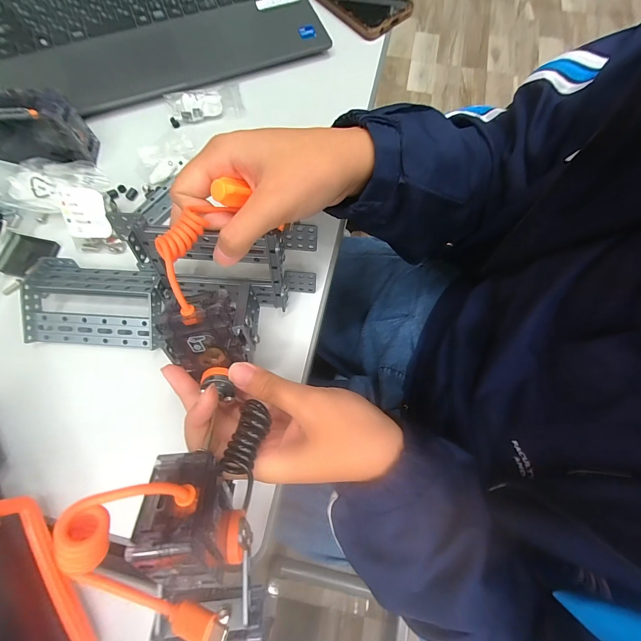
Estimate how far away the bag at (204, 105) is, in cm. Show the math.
Opposite edges: (171, 110), (241, 97)
True span ≈ 7.4 cm
Span in pixels = √((241 - 171)² + (110 - 97)²) = 71 px
Focal length ≈ 320 px
Distance = focal length × true span / span in pixels = 320 × 7.4 / 71 = 33.4 cm
